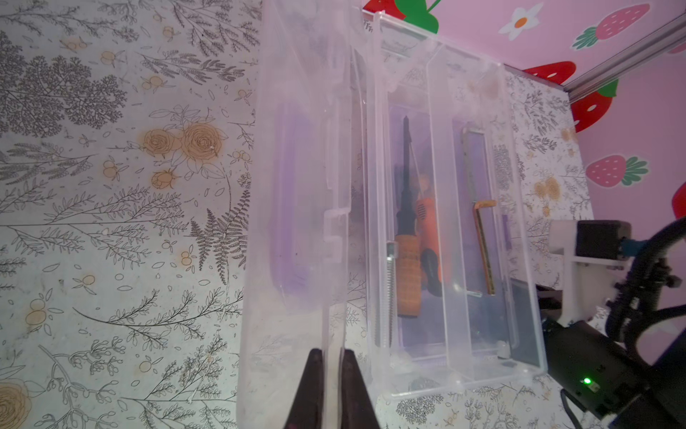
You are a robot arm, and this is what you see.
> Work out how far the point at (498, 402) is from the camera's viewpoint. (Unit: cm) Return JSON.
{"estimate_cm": 34.3}
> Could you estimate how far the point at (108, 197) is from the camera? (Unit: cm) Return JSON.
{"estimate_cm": 23.5}
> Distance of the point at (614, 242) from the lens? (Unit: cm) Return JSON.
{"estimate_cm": 20.3}
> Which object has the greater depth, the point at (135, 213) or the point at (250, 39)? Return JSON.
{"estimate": "point at (250, 39)"}
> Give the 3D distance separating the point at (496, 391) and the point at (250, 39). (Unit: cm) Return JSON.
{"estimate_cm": 56.5}
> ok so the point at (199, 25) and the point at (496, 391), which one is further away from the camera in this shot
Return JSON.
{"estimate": "point at (496, 391)"}
